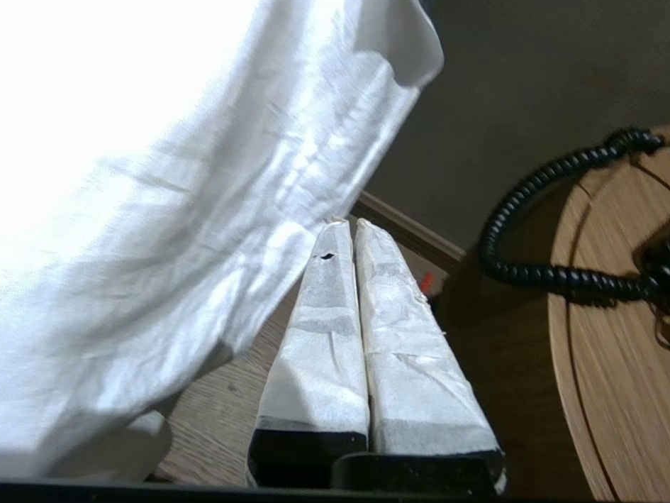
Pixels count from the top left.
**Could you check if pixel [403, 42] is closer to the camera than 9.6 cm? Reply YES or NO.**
NO.

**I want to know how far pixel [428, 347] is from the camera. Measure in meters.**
0.088 m.

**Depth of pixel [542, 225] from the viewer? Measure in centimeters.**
33.6 cm.

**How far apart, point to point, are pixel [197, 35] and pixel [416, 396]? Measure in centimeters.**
16.7 cm.

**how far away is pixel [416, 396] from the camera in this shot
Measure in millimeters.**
78 mm.

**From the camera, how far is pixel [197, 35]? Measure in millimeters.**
182 mm.

